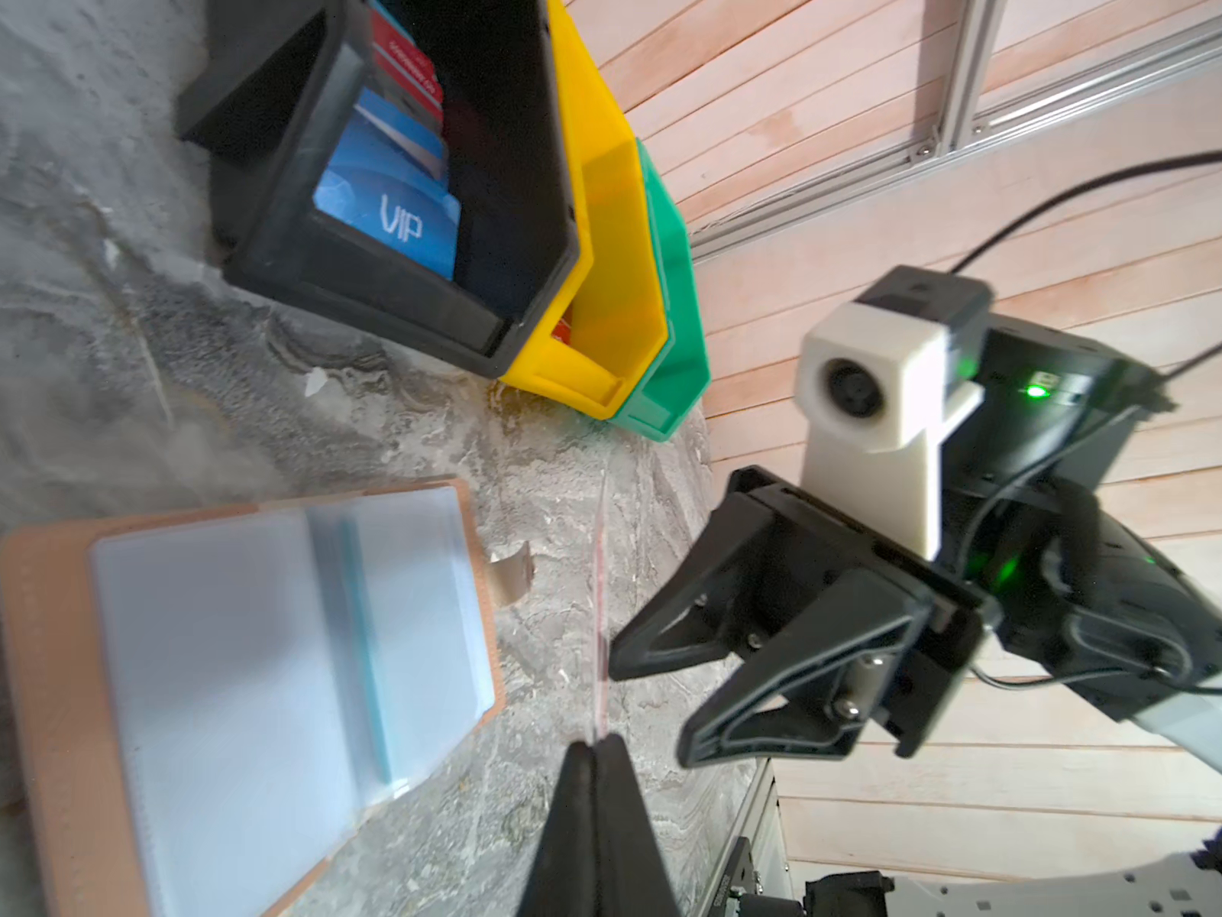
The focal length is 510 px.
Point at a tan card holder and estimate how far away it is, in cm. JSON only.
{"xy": [256, 675], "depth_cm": 14.6}
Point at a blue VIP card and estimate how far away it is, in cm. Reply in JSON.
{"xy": [391, 215], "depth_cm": 21.1}
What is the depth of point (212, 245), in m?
0.165
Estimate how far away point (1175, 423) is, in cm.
59.7
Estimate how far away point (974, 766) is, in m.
0.649
